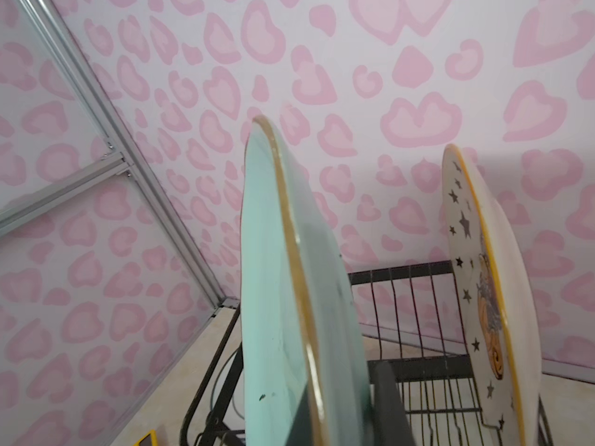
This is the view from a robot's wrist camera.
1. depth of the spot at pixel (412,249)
~48.2 cm
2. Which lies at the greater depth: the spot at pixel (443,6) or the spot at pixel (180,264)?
the spot at pixel (180,264)
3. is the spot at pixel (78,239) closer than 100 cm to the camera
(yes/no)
yes
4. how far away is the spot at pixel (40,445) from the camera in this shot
~65.0 cm
